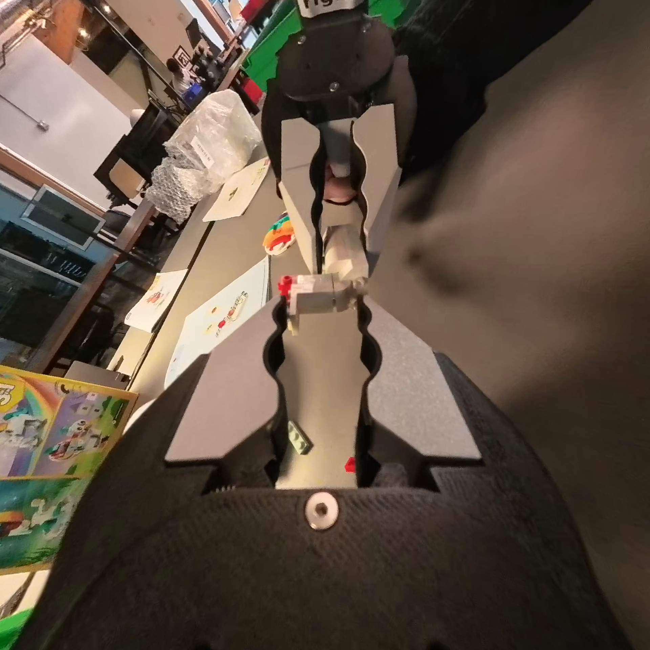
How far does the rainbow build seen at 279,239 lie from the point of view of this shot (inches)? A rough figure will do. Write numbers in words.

twelve inches

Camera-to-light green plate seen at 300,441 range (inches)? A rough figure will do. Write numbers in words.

seven inches

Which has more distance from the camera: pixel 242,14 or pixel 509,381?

pixel 242,14

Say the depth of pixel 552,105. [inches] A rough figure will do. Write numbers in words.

seven inches

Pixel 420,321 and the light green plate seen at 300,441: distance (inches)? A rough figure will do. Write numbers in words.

four inches

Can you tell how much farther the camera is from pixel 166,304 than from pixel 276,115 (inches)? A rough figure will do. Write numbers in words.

twelve inches

